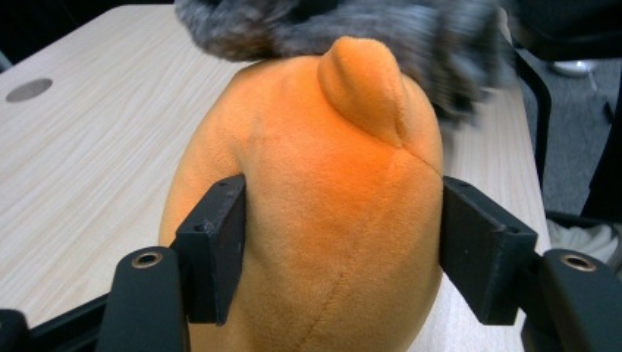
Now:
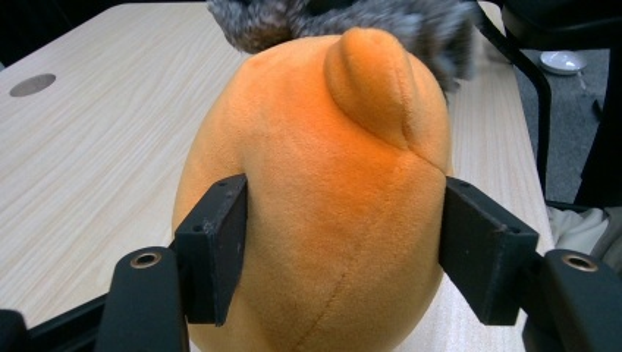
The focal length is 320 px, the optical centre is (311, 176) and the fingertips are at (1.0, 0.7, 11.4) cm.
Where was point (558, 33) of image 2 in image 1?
[567, 43]
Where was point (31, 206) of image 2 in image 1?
[19, 218]
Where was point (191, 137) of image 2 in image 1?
[182, 148]
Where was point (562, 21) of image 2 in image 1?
[573, 31]
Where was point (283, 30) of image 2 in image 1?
[258, 39]
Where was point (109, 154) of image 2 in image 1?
[100, 165]
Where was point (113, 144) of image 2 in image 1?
[105, 154]
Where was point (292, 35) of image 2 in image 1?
[272, 45]
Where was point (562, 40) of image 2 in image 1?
[571, 51]
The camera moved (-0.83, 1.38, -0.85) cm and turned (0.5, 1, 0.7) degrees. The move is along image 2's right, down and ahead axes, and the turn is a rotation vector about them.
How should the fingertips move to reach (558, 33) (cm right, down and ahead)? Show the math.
Same point in image 1: (567, 43)
Lens distortion: small, but the parallax is too slight for a reliable depth
Depth ≈ 24.5 cm
Right of the camera ≈ 19.2 cm
Down from the camera ≈ -11.1 cm
From the fingertips = (right, down, depth) - fingertips = (19.2, -11.1, 24.5) - (1.0, 0.7, 11.4) = (18.2, -11.8, 13.1) cm
Would the fingertips close on that exact spot? no
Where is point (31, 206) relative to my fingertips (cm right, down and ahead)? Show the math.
Same point in image 1: (19, 218)
Lens distortion: small
Corrected for the turn = (19, 218) rotated by (-0.5, -1, -0.7) degrees = (9, 225)
Parallax in x = 9 - 31 = -22 px
Pixels from centre = 9 - 311 = -302 px
Depth = (focal length × move right - pixels from centre × move ahead) / parallax = (320 × (-0.83) - (-302) × (-0.85)) / (-22) = (-265.6 - 256.7) / (-22) = -522.3 / (-22) = 23.7 cm
Right of the camera ≈ -21.0 cm
Down from the camera ≈ 2.2 cm
From the fingertips = (right, down, depth) - fingertips = (-21.0, 2.2, 23.7) - (1.0, 0.7, 11.4) = (-22.0, 1.5, 12.3) cm
Would the fingertips close on that exact spot? no
